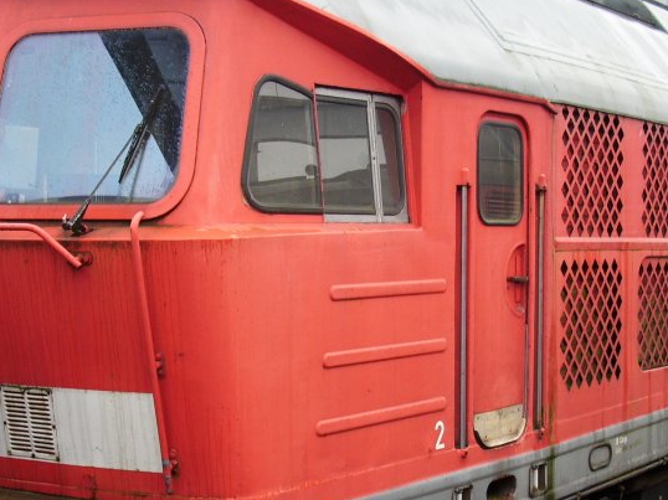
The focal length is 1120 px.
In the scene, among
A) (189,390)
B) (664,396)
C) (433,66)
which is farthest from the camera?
(664,396)

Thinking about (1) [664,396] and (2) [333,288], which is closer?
(2) [333,288]

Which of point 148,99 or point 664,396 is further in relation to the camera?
point 664,396

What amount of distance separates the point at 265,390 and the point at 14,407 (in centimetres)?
91

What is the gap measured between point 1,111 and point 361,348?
60.1 inches

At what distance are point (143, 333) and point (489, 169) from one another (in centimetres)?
177

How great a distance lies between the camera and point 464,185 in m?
4.41

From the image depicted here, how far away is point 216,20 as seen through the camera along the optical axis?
3.77m

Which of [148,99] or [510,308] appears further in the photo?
[510,308]

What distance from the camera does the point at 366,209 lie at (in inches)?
162

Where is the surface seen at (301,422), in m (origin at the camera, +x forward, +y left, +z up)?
(3.74, 0.11, -0.58)

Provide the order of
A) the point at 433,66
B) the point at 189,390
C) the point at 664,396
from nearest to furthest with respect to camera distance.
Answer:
the point at 189,390
the point at 433,66
the point at 664,396

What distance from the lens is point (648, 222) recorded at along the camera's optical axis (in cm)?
589

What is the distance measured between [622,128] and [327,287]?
2421 mm

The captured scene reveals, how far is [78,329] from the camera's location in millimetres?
3667

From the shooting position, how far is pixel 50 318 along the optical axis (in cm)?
372

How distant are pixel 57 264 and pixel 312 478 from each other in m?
1.11

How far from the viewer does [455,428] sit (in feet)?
14.5

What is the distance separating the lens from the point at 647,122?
584 cm

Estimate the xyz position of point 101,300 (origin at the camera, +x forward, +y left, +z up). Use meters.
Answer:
(3.61, 0.75, -0.16)

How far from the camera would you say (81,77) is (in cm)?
391

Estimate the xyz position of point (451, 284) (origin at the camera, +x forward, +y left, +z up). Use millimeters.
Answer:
(4378, -462, -137)

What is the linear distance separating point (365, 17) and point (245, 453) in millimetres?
1665
